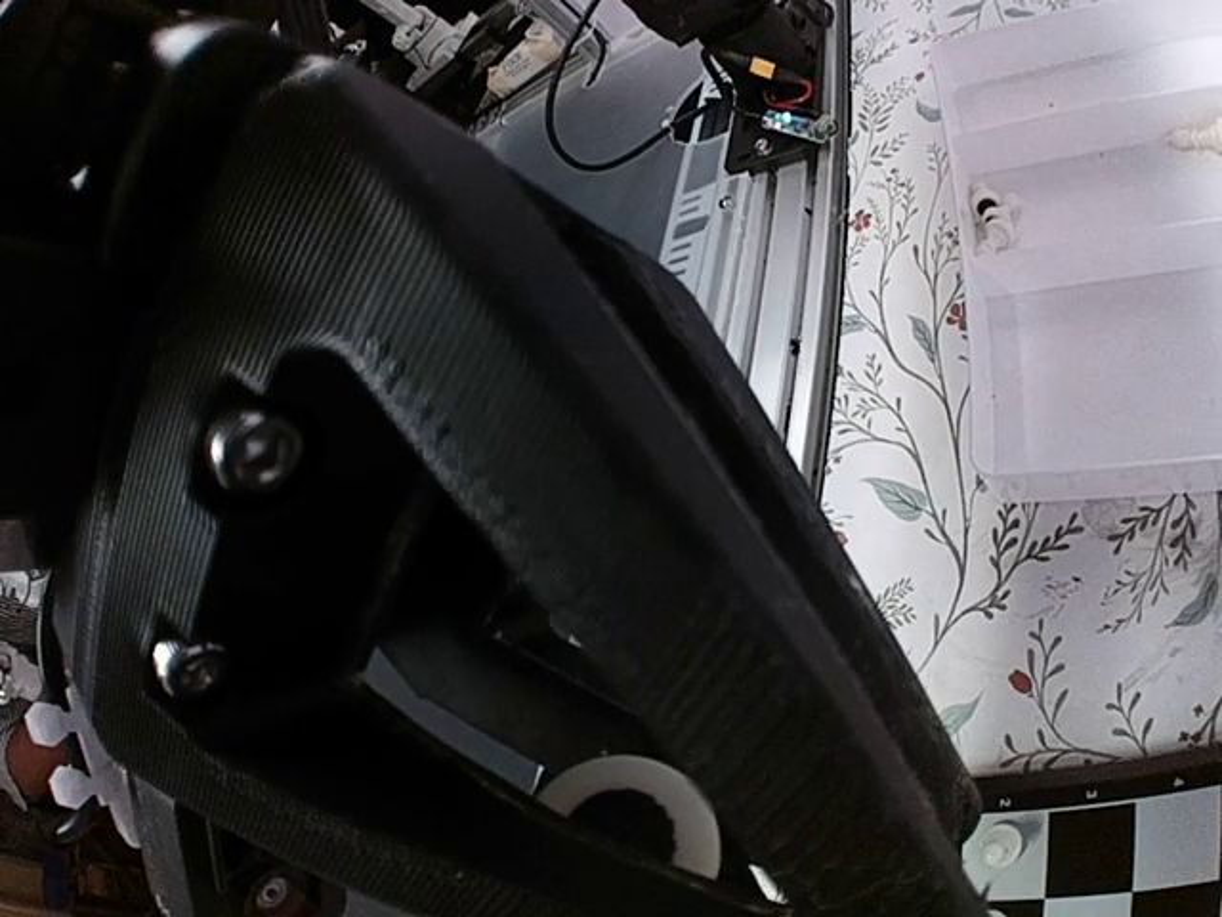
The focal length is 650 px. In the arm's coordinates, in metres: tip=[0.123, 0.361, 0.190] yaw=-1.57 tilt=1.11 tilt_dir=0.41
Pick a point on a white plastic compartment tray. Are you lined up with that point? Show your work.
White plastic compartment tray: at (1096, 316)
Where the gripper would land if it went straight down: (622, 787)
Error right in the image: about 0.125 m
Error up in the image: about 0.159 m
Image right, in the arm's axes = (cos(yaw), sin(yaw)) = (cos(-1.57), sin(-1.57)) = (0.001, -1.000)
Image up, in the arm's axes = (-sin(yaw), cos(yaw)) = (1.000, 0.001)
Move = error right * image right + error up * image up = 0.125 * (0.001, -1.000) + 0.159 * (1.000, 0.001) = (0.159, -0.125) m
New position = tip + move = (0.123, 0.361) + (0.159, -0.125) = (0.282, 0.236) m
Distance to move = sqrt(0.159^2 + (-0.125)^2) = 0.202 m
Lined up (within 0.02 m)? 0.202 >= 0.02, so no
